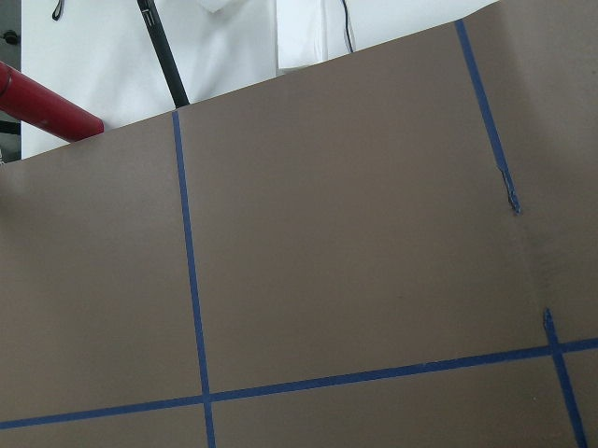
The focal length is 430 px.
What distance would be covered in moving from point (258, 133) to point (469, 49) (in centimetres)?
28.2

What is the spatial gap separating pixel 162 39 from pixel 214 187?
0.871 feet

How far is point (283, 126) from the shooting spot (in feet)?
1.89

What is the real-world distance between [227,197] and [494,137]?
33.8cm

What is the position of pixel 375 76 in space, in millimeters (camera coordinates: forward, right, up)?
(554, 96, 192)

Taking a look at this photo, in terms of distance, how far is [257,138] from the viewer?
23.03 inches

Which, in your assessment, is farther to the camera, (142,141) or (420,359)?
(142,141)

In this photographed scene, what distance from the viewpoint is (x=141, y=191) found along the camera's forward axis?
0.62 metres

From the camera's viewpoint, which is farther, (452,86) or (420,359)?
(452,86)

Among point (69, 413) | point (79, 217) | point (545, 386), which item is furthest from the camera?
point (79, 217)

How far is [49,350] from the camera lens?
0.62 metres

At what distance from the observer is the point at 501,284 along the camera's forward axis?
0.47m

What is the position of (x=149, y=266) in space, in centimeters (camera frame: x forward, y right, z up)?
(59.8, -20.5, -5.5)

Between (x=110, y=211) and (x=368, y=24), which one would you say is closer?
(x=110, y=211)

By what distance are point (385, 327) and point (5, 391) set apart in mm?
557

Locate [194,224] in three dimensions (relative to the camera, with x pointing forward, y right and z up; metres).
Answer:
(0.589, -0.142, 0.003)

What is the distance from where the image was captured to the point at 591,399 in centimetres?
43.2

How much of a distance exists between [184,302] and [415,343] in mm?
296

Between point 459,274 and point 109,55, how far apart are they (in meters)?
0.73

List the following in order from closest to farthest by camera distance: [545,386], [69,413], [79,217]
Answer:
[545,386]
[69,413]
[79,217]

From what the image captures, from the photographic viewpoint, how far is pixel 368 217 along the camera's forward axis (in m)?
0.53

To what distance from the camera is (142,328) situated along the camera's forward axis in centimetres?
58.5

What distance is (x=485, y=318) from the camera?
0.47 meters
